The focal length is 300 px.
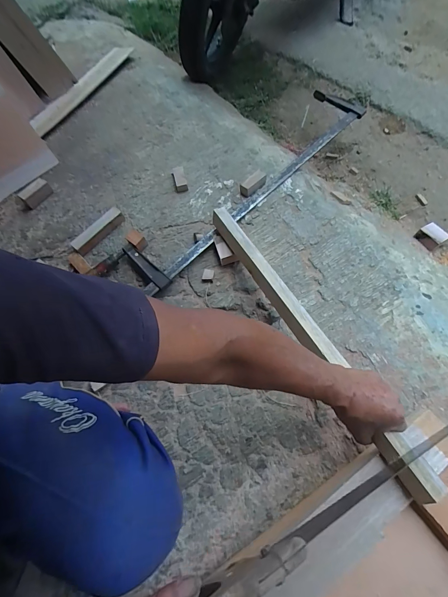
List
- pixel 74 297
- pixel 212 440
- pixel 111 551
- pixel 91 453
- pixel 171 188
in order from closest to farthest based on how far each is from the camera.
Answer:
pixel 74 297
pixel 111 551
pixel 91 453
pixel 212 440
pixel 171 188

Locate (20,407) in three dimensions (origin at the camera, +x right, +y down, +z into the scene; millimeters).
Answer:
(-236, 126, 353)

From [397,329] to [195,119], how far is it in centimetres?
85.7

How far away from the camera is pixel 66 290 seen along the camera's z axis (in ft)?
0.674

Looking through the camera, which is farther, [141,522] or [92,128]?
[92,128]

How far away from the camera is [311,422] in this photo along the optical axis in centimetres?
58.1

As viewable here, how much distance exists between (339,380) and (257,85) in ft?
3.980

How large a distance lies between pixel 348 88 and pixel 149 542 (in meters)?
1.392

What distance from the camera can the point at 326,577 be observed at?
0.404 metres

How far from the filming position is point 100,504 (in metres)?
0.255

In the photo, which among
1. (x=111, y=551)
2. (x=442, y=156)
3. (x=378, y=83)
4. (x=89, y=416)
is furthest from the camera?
(x=378, y=83)

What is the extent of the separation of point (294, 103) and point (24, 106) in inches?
35.61

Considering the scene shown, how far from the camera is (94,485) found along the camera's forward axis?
26.8cm

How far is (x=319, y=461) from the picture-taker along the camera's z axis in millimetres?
551

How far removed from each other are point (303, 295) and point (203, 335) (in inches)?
17.34

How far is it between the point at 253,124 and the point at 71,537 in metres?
1.117

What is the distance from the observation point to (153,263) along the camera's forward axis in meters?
0.750

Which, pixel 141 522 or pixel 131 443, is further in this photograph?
pixel 131 443

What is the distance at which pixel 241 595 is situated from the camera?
0.255 metres

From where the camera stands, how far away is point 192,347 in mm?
279

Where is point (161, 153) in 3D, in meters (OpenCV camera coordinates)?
(-0.187, -0.437, 0.914)

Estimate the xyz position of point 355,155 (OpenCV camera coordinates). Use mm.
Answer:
(429, -469, 997)

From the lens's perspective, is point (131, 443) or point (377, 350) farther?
point (377, 350)
